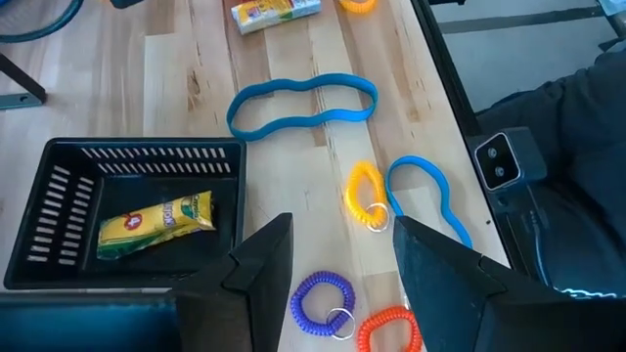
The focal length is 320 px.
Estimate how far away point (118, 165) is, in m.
0.27
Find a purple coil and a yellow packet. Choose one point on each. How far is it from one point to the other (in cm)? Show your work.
Purple coil: pixel (318, 329), depth ≈ 24.9 cm
Yellow packet: pixel (151, 225), depth ≈ 24.8 cm
Difference across the image ≈ 15.5 cm
Depth difference = 24.9 - 24.8 = 0.1 cm
Straight-line distance = √(difference across the image² + depth difference²) = √(15.5² + 0.1²) = 15.5 cm
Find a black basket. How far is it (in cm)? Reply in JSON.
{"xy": [105, 177], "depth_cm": 28.6}
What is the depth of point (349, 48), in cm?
35.6
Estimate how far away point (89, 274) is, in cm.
25.7
